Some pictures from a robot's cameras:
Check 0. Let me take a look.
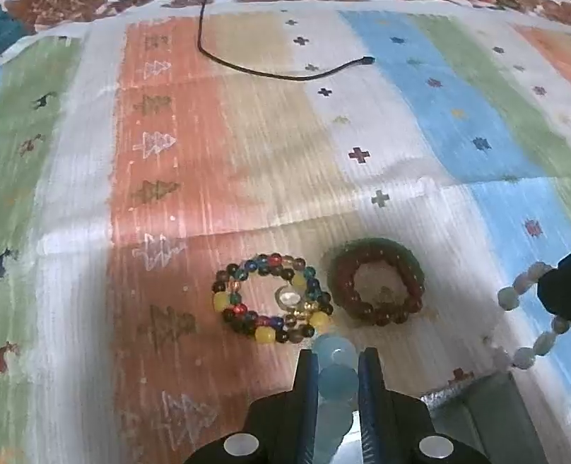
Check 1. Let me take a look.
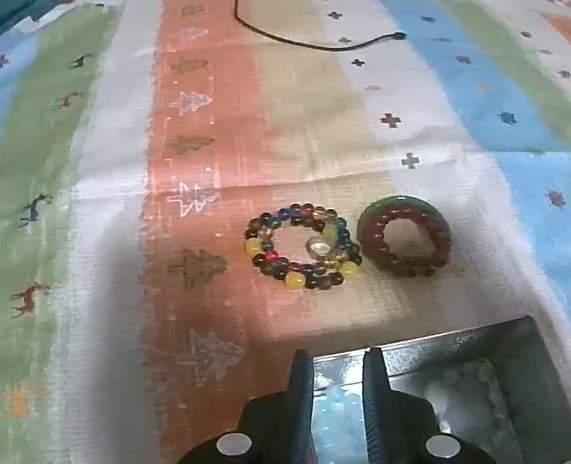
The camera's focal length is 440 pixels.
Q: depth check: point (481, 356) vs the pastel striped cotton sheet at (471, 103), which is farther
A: pastel striped cotton sheet at (471, 103)
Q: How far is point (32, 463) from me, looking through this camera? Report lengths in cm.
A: 21.5
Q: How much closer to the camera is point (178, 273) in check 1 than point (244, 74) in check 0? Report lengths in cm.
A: 18.1
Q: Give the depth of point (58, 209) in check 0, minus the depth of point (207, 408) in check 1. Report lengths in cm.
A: 10.5
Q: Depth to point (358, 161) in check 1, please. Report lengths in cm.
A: 37.5
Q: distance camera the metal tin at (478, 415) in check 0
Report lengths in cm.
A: 23.5
